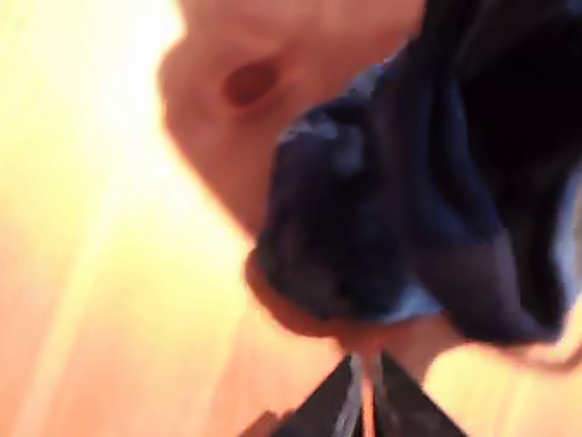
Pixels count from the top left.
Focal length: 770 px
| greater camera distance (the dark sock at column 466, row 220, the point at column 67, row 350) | The point at column 67, row 350 |
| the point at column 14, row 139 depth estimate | 0.213 m |
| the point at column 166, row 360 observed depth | 0.211 m |
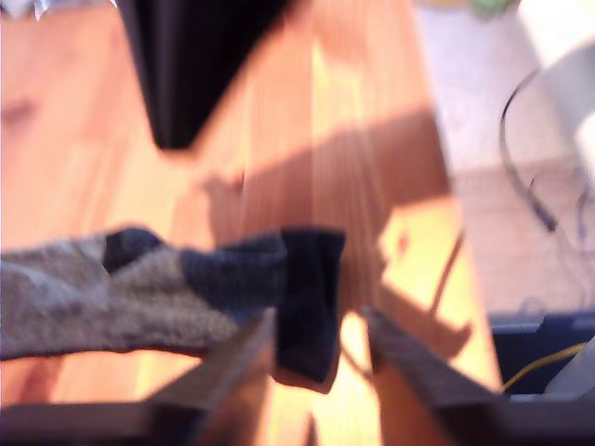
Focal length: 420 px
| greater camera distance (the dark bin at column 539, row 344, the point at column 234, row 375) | The dark bin at column 539, row 344 |
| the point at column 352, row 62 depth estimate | 0.333 m |
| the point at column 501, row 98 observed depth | 1.353 m |
